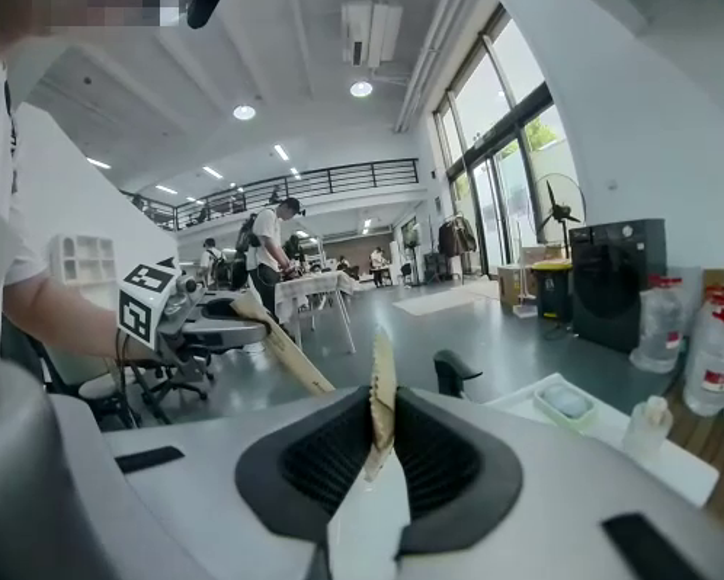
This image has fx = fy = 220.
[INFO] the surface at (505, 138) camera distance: 2.54 metres
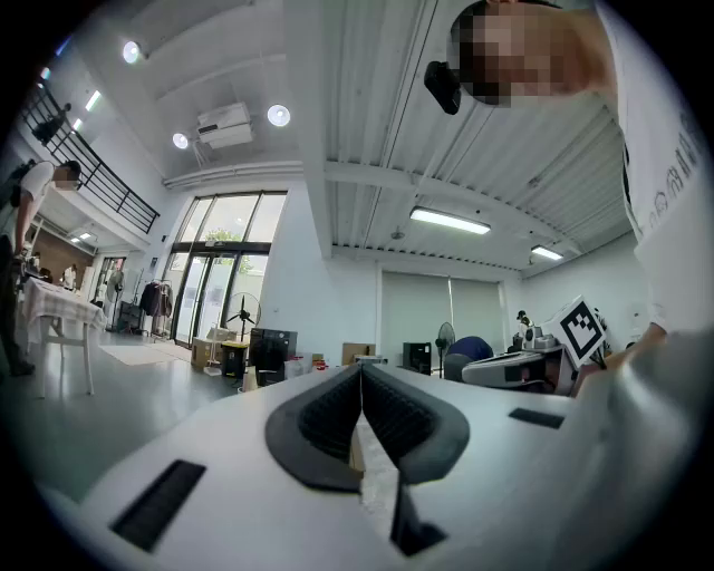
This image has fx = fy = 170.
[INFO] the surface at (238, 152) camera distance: 3.57 metres
